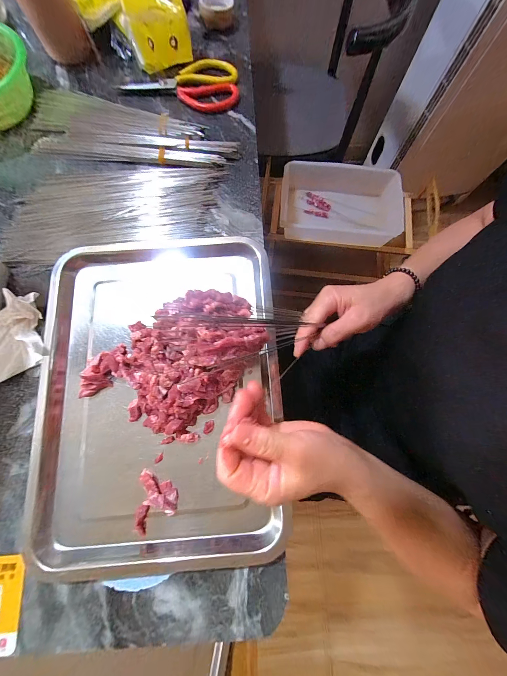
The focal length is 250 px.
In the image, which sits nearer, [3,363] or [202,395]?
[202,395]

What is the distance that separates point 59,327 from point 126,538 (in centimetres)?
28.4

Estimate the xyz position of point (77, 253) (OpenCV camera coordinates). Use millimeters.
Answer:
(-245, -117, 345)

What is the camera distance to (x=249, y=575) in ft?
0.900

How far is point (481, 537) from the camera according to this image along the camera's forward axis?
0.817ft

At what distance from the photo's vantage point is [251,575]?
0.276 m

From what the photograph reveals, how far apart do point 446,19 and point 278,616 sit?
143.5 cm

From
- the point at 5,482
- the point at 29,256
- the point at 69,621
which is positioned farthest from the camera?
the point at 29,256

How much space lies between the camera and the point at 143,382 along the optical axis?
11.75 inches

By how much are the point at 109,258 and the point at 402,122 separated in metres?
1.280

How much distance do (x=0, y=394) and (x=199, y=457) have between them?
0.272 m

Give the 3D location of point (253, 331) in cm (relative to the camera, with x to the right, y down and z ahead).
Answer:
(0.1, -0.7, 26.1)

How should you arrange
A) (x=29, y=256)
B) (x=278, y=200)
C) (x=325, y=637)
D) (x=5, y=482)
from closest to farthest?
(x=5, y=482) < (x=29, y=256) < (x=278, y=200) < (x=325, y=637)

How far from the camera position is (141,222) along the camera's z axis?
37.0 cm

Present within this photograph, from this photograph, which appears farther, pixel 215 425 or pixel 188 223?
pixel 188 223

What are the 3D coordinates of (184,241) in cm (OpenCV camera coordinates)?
(-10.0, -14.0, 36.1)

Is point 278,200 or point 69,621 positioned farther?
point 278,200

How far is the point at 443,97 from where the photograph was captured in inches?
30.08

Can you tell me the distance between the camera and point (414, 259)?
345 millimetres

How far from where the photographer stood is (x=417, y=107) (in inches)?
37.75

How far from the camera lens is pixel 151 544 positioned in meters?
0.281

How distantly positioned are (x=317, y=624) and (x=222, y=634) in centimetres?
100.1

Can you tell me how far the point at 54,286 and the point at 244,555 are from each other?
0.406 m
